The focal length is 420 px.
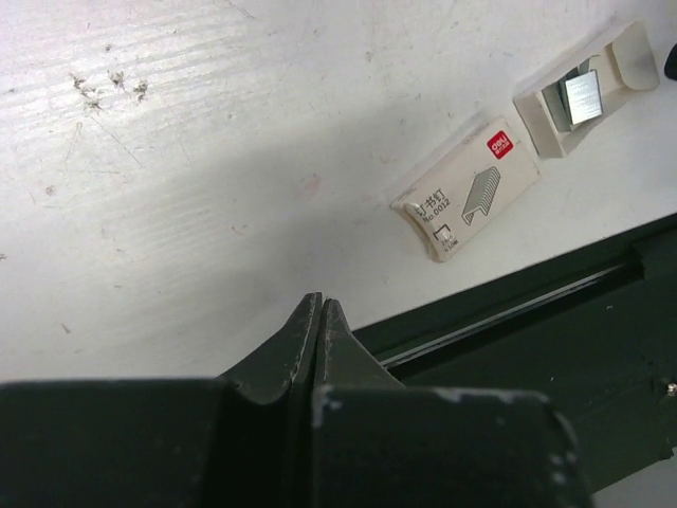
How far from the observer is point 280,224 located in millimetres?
163

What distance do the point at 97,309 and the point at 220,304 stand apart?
0.147ft

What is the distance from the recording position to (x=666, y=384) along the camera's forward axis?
0.792 feet

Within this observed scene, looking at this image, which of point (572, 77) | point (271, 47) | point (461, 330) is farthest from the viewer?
point (461, 330)

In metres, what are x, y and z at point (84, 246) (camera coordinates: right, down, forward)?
(-0.090, -0.005, 0.148)

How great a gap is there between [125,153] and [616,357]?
0.851 feet

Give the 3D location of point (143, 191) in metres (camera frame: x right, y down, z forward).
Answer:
(-0.069, -0.024, 0.148)

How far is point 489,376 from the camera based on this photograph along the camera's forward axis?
0.210 metres

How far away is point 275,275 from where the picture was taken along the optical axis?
0.168 m

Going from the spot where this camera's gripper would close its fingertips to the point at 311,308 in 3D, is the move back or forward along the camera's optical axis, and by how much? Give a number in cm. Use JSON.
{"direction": "back", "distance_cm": 2.1}

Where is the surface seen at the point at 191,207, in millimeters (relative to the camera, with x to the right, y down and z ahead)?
(-53, -19, 153)

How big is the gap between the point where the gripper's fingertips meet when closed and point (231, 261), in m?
0.041

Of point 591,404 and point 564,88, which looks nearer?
point 564,88

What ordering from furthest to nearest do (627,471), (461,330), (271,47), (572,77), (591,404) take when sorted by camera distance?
(627,471), (591,404), (461,330), (572,77), (271,47)

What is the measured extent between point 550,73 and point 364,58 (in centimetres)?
8.1

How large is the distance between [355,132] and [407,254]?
0.183 ft

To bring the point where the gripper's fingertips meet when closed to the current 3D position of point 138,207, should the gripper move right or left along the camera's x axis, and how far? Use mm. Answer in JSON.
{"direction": "left", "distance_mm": 66}

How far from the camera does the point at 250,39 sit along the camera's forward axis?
14.3 centimetres

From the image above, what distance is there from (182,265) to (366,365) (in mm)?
99

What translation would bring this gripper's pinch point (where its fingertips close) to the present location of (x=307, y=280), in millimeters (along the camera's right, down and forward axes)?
(-7, -8, 23)

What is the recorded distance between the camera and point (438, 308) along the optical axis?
0.194 metres

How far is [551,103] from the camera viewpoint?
170 millimetres

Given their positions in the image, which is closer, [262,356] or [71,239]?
[262,356]

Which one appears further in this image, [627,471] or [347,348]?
[627,471]

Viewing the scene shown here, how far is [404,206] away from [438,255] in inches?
1.33

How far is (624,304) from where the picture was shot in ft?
0.726

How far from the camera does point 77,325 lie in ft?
0.507
